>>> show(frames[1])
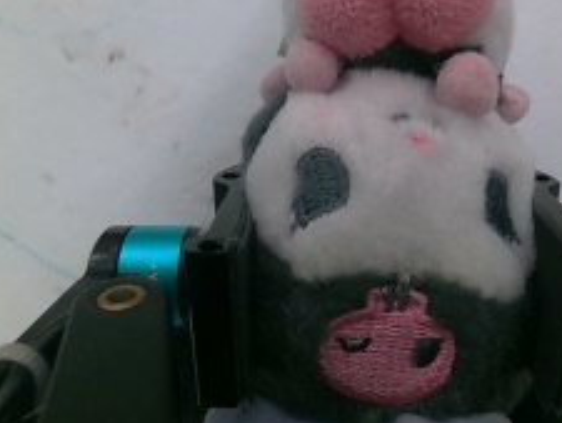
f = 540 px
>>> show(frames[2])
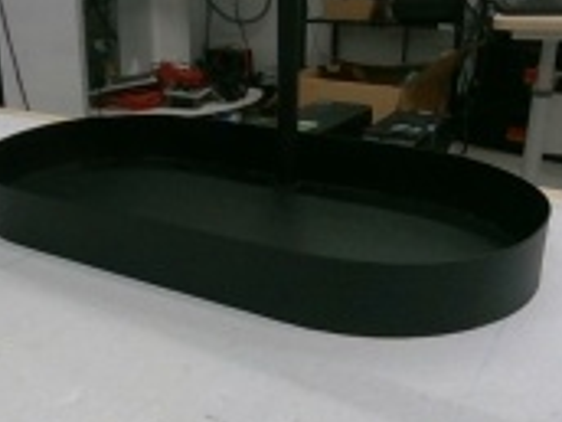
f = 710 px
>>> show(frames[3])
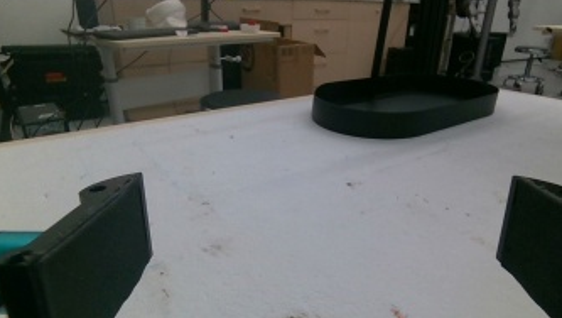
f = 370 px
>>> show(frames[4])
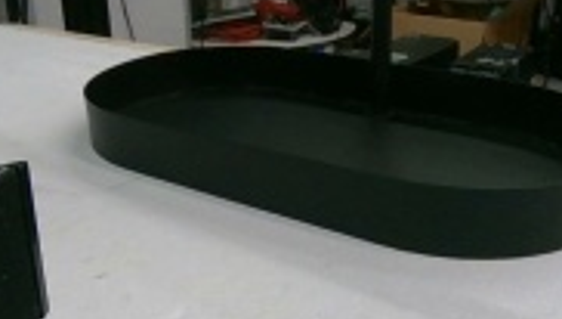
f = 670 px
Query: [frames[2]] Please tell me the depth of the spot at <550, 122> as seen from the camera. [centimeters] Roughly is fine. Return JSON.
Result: {"result_cm": 183}
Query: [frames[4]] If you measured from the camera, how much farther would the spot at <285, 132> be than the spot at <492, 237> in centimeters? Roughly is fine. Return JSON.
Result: {"result_cm": 14}
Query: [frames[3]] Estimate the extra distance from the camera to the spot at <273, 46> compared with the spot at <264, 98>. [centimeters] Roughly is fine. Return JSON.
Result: {"result_cm": 95}
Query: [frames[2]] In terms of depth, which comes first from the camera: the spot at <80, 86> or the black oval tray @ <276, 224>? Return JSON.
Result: {"result": "black oval tray @ <276, 224>"}
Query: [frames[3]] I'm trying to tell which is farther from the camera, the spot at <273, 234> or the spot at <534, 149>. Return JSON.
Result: {"result": "spot at <534, 149>"}
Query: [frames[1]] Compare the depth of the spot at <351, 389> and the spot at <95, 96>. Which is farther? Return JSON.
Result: {"result": "spot at <95, 96>"}
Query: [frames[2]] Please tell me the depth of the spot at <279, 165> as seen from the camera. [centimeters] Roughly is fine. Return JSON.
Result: {"result_cm": 42}
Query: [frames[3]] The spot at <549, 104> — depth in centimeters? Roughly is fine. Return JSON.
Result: {"result_cm": 56}
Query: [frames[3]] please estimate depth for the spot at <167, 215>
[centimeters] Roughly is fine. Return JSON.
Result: {"result_cm": 25}
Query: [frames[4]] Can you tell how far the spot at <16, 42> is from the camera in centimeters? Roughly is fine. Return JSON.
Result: {"result_cm": 66}
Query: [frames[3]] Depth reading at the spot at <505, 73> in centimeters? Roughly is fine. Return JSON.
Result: {"result_cm": 365}
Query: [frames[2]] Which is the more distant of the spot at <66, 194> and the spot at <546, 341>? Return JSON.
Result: {"result": "spot at <66, 194>"}
